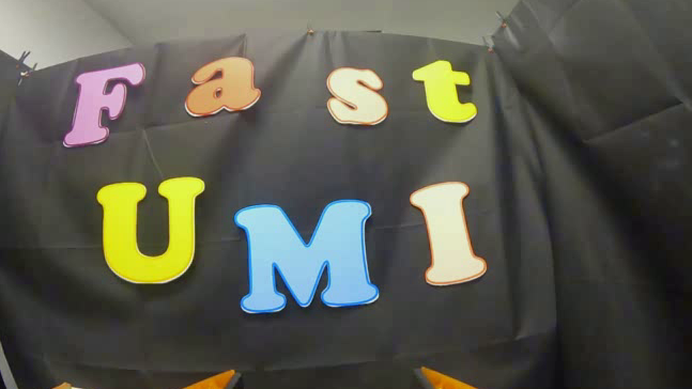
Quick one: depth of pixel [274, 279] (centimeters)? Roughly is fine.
Close to 79 centimeters.
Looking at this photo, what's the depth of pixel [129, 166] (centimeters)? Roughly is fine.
Depth: 86 centimeters.
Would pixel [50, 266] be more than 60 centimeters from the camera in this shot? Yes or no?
yes
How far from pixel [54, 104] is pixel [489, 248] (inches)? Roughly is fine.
I get 60 inches.
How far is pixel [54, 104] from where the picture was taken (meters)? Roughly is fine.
0.90 meters from the camera.
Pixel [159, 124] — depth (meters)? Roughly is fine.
0.91 meters or so.
